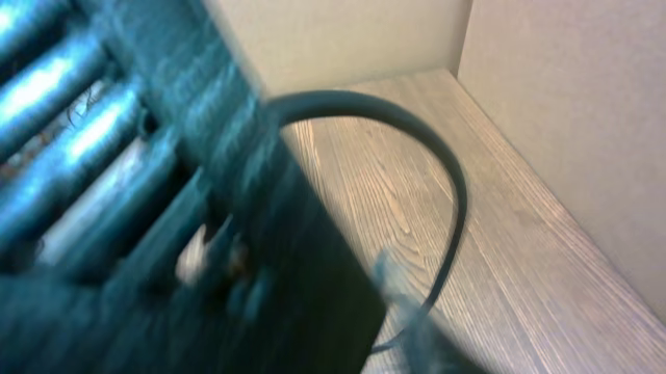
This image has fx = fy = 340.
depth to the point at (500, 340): 16.5 inches
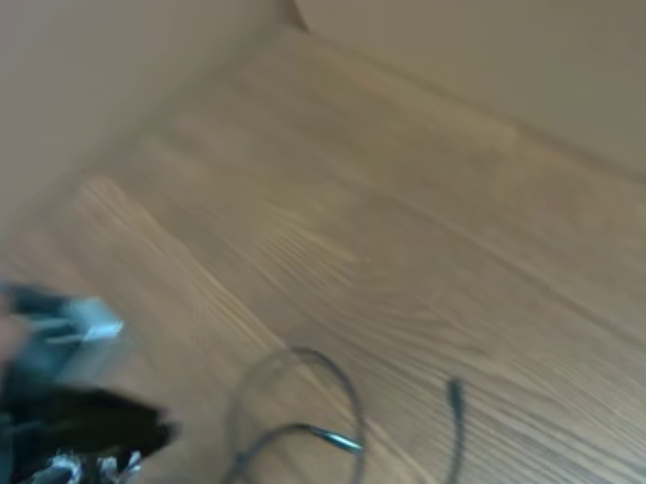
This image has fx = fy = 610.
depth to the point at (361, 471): 21.0 inches
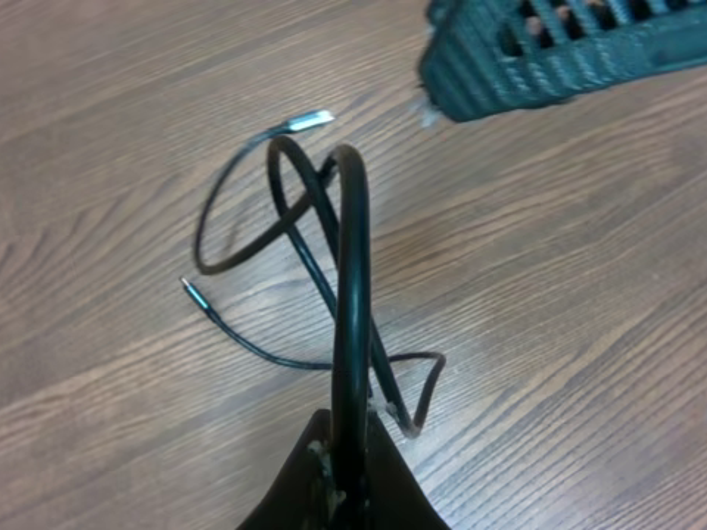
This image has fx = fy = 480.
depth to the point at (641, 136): 17.3 inches
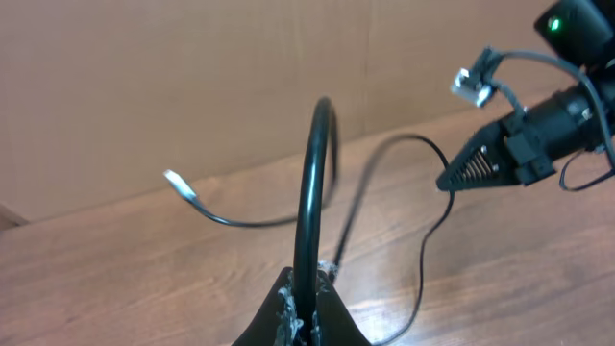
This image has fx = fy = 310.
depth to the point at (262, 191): 27.8 inches
